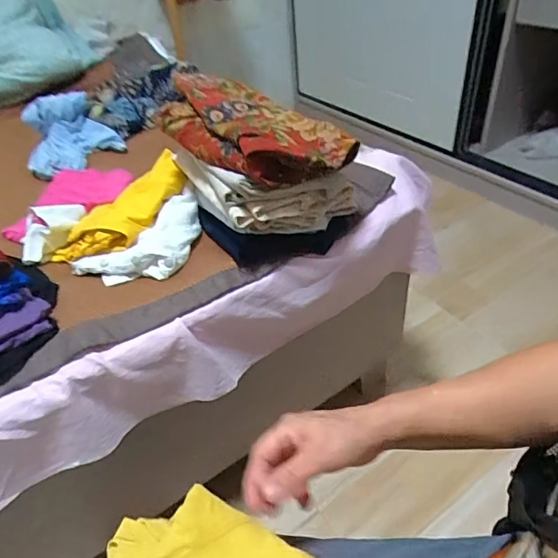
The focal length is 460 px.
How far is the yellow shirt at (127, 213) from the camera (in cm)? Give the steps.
Edges: (53, 262), (175, 162)
Real size ~ 26.0 cm
Apparent size = sqrt((175 - 53)**2 + (262 - 162)**2) = 158 px
Distance = focal length * real size / apparent size = 460 * 26.0 / 158 = 75.7 cm
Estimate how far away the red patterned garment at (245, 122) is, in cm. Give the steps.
Edges: (173, 75), (355, 157)
Real size ~ 28.8 cm
Apparent size = sqrt((355 - 173)**2 + (157 - 75)**2) = 200 px
Distance = focal length * real size / apparent size = 460 * 28.8 / 200 = 66.2 cm
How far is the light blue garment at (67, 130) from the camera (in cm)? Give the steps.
Edges: (28, 169), (124, 140)
Real size ~ 22.8 cm
Apparent size = sqrt((124 - 28)**2 + (169 - 140)**2) = 100 px
Distance = focal length * real size / apparent size = 460 * 22.8 / 100 = 104.9 cm
